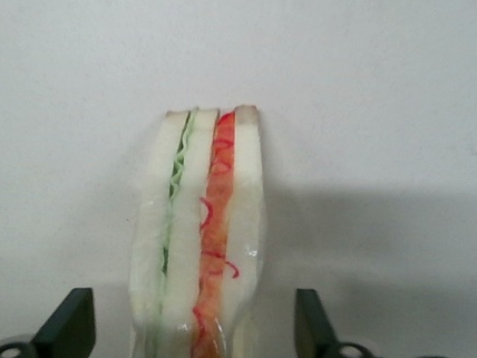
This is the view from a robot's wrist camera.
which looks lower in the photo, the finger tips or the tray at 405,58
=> The finger tips.
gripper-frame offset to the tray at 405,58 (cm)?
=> Right 9.8 cm, then up 9.5 cm, then forward 6.3 cm.
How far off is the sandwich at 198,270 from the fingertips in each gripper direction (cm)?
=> Right 0.1 cm, then up 1.6 cm, then back 0.6 cm.
